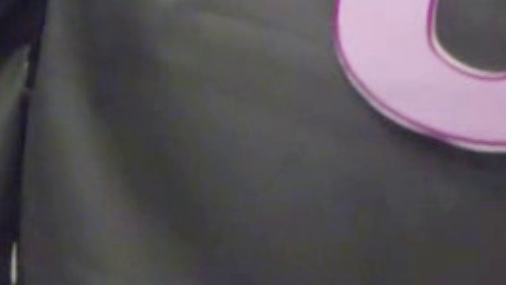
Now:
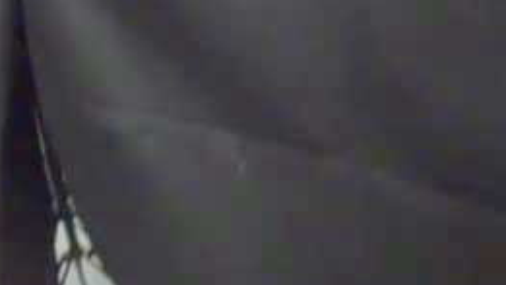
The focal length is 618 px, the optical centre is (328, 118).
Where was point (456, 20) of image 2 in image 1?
[500, 260]
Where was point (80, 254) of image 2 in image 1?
out of view
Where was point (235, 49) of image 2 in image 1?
[251, 246]
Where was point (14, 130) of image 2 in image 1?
out of view
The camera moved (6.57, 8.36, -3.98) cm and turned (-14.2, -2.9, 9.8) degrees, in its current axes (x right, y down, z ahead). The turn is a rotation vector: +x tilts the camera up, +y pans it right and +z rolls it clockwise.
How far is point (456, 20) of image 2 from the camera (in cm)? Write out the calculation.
In image 1: (500, 260)
Lens distortion: too large to triangulate
Depth by eye: about 54.3 cm
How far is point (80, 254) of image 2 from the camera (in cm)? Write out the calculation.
In image 1: out of view, so can't triangulate
Depth by eye: about 89.6 cm
